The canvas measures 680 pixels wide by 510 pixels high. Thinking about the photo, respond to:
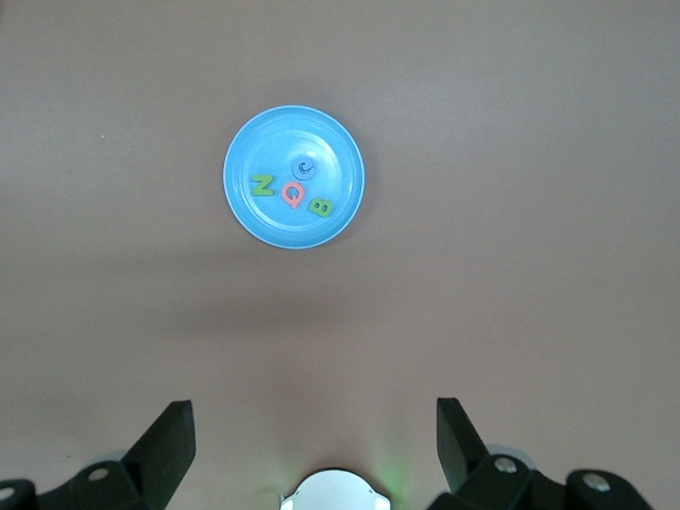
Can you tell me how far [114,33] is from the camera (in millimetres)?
565

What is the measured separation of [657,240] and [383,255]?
407 mm

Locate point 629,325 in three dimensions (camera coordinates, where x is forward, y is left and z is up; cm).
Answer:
(63.3, -44.7, -10.7)

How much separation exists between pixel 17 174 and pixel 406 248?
0.59m

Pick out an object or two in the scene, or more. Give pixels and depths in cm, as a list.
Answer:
- blue plate [266, 142]: 58.5 cm

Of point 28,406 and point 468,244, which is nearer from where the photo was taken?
point 468,244

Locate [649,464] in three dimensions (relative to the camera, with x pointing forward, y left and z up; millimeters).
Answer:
(683, -515, -349)

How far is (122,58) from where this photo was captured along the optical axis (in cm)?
57.2

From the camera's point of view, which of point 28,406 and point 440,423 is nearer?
point 440,423

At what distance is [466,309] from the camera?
0.64 metres

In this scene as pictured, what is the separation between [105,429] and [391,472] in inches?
19.45

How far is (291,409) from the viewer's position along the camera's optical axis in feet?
2.23

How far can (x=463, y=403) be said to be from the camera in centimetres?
66.9

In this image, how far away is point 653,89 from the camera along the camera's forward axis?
1.841 feet

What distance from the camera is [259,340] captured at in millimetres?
654

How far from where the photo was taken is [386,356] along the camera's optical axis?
0.66 metres

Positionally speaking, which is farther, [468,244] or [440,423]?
[468,244]

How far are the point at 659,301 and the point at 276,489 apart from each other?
27.35 inches
